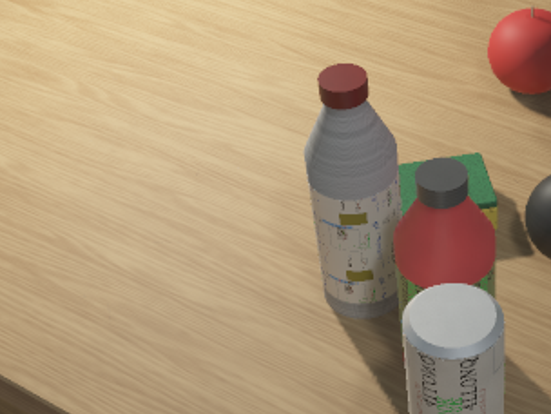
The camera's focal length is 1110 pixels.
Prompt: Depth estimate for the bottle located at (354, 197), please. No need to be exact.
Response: 685 mm

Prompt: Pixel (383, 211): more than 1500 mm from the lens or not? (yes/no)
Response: no

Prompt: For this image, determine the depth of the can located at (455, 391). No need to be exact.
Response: 568 mm

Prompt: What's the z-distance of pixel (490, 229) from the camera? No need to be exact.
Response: 642 mm

